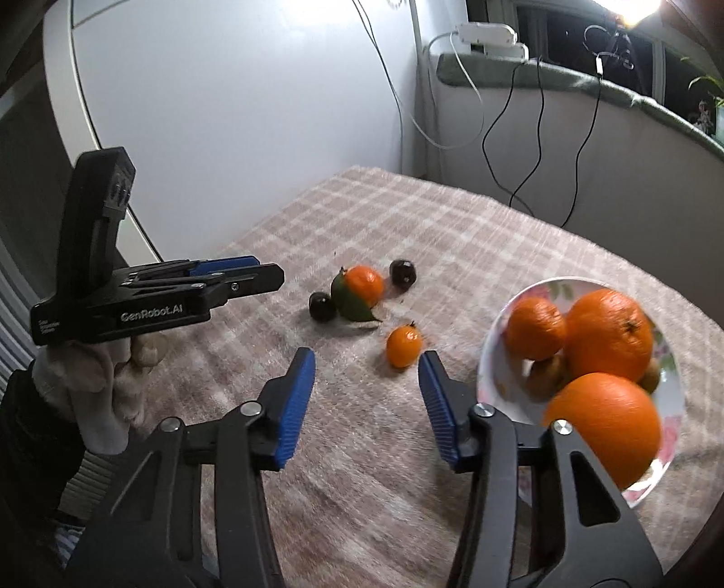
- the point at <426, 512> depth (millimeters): 115
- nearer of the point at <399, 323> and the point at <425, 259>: point at <399, 323>
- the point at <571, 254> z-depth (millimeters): 238
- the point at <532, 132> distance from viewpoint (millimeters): 406
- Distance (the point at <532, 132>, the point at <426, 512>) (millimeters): 591
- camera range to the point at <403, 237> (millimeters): 294
